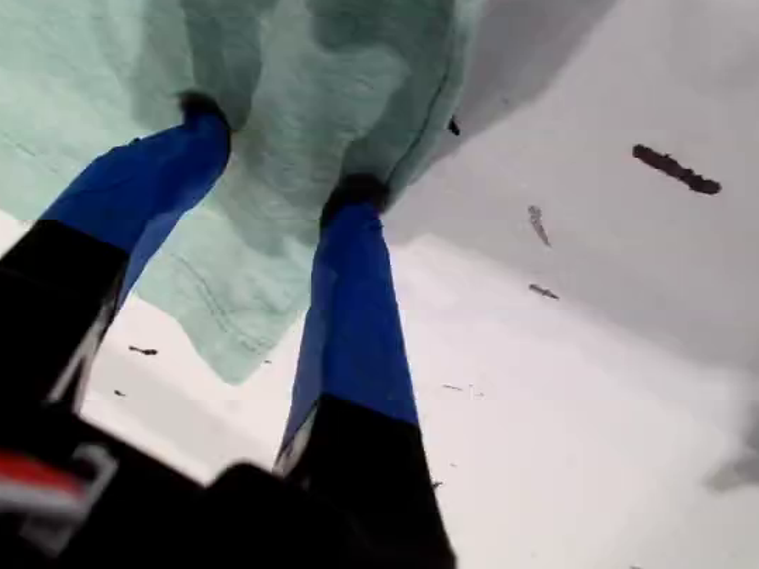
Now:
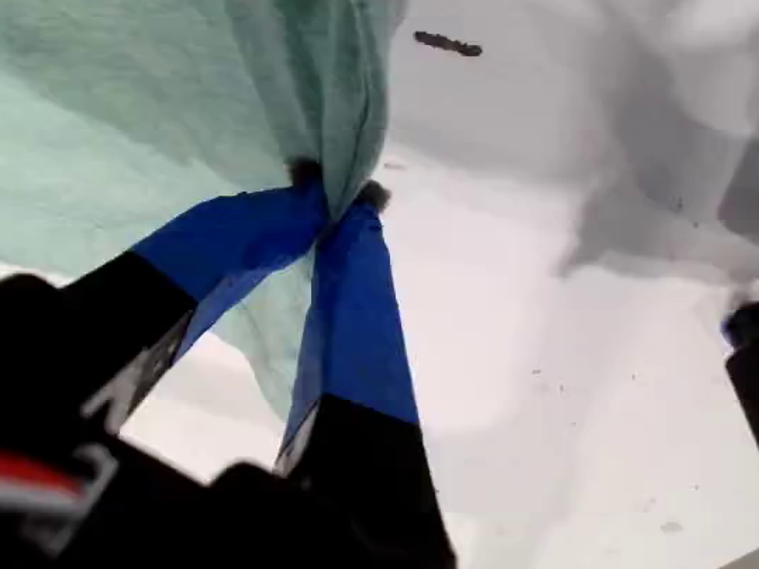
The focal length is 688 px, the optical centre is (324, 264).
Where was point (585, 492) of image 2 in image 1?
out of view
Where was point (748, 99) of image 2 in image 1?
out of view
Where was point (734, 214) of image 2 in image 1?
out of view
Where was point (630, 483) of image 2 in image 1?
out of view
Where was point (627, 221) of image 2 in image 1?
out of view
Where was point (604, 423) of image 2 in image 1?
out of view
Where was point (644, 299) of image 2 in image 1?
out of view
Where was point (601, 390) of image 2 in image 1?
out of view
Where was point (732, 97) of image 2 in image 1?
out of view
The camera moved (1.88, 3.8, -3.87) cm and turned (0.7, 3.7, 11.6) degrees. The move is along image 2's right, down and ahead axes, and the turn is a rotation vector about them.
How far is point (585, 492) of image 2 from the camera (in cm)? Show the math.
Match in image 1: out of view, so can't triangulate
Depth ≈ 30.6 cm
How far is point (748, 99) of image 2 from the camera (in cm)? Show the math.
Match in image 1: out of view, so can't triangulate
Depth ≈ 17.7 cm
